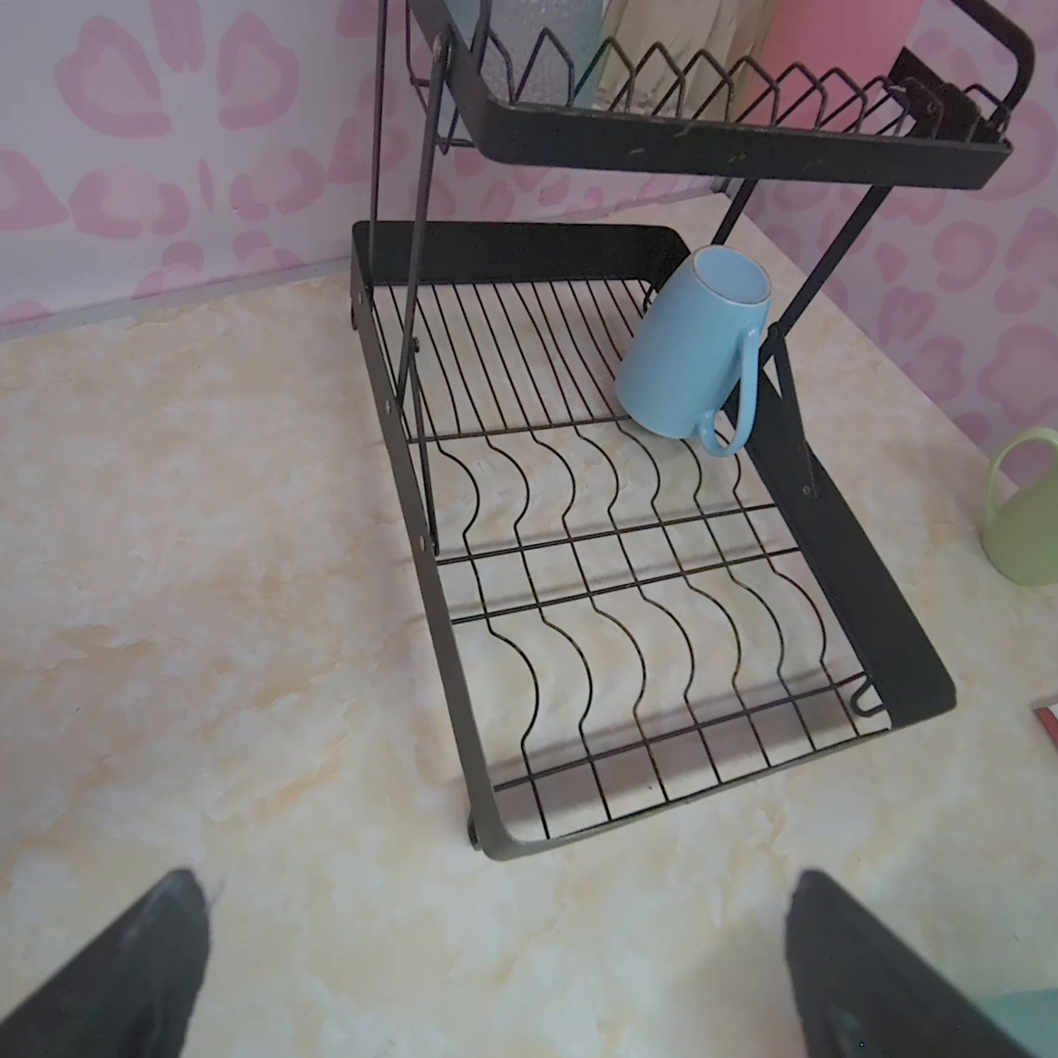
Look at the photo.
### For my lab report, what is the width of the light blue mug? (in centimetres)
8.2 centimetres

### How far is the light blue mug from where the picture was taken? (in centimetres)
41.4 centimetres

